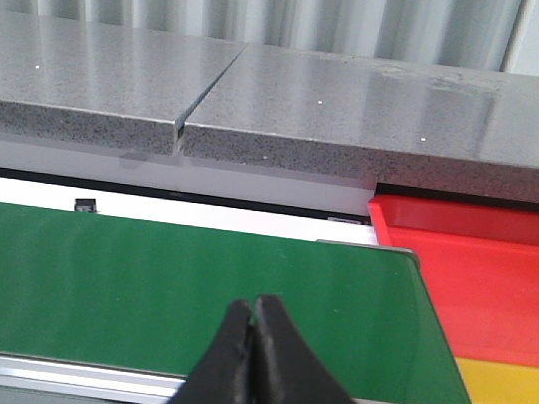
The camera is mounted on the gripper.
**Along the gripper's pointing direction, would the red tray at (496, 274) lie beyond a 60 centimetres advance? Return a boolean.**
False

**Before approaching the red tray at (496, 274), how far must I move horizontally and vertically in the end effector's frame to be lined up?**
9.2 inches right, 6.6 inches down.

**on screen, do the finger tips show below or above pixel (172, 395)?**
Above.

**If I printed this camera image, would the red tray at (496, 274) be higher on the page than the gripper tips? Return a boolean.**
True.

